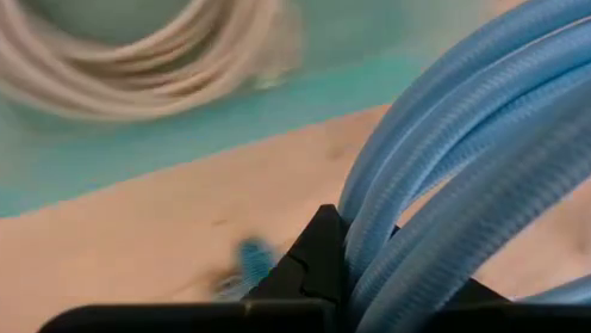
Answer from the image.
Depth reading at the point at (106, 222)?
9.2 inches
depth check: the point at (461, 288) beyond the point at (22, 204)?
No
In the actual world, the point at (405, 26) is how far from the point at (461, 288)?
9.0 inches
closest to cam between the point at (362, 72) and the point at (120, 69)?
The point at (120, 69)
